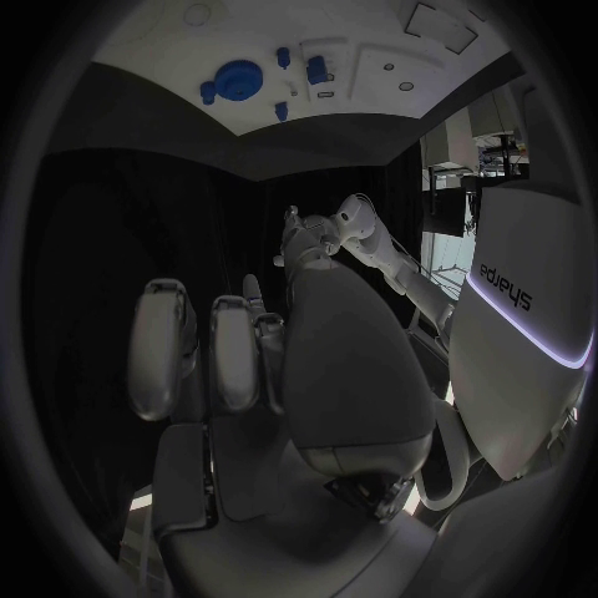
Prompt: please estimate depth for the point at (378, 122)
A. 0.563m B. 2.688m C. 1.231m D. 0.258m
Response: D

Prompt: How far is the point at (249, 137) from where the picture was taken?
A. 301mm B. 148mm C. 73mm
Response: A

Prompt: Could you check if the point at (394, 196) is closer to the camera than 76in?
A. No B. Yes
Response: B

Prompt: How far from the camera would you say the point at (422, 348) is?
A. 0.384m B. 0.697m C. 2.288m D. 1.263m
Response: C

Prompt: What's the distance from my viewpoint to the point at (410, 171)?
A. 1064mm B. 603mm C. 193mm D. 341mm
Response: A

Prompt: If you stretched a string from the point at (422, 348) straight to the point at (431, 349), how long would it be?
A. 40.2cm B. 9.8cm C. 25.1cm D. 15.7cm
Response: D

